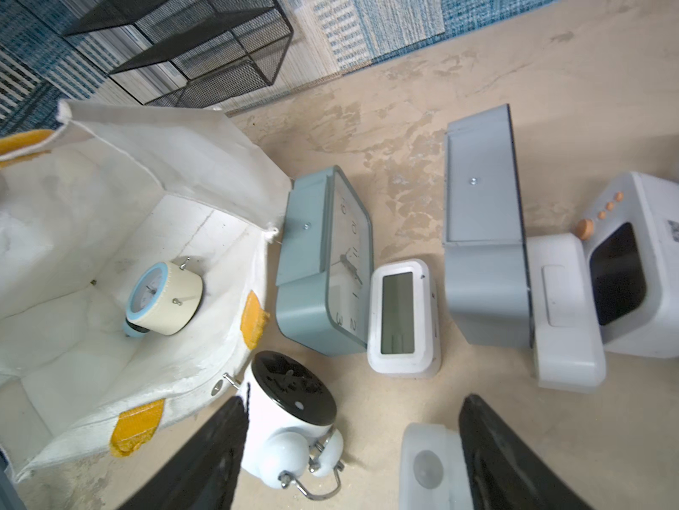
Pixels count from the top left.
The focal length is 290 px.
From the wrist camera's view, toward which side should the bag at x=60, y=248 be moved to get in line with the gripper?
right

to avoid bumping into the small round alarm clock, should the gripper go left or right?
right

